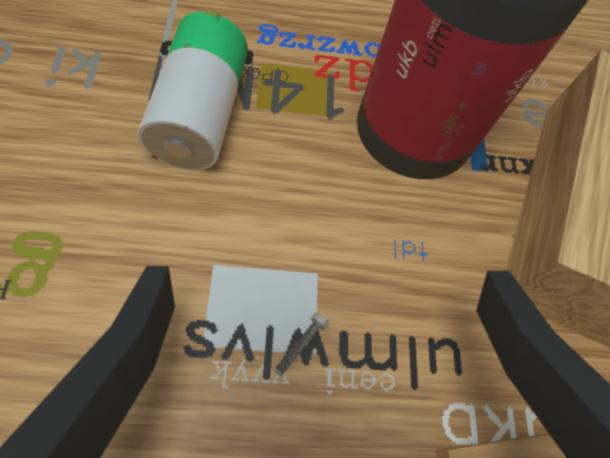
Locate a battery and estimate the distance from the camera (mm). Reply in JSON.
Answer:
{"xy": [194, 93], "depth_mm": 186}

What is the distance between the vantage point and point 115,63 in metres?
0.229

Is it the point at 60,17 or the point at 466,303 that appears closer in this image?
the point at 466,303

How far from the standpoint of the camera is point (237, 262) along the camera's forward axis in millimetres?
192

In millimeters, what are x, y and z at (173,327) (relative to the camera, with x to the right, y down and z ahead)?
(-50, 37, 178)

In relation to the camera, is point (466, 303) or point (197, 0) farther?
point (197, 0)

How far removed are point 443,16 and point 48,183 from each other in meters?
0.166

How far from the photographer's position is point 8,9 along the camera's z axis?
235mm

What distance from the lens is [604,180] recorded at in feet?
0.586

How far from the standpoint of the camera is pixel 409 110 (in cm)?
18.5

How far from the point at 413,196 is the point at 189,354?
118mm

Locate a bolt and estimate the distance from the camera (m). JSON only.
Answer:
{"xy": [302, 342], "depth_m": 0.177}

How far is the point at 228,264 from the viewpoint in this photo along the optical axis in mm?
192

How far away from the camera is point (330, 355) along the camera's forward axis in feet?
0.593

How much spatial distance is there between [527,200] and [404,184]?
0.056m

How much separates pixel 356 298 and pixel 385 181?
0.190 ft

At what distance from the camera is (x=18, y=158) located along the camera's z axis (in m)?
0.201

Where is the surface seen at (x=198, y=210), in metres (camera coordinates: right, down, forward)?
(-0.045, -0.008, 0.200)

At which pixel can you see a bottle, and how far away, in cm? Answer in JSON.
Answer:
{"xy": [452, 76], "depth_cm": 16.3}
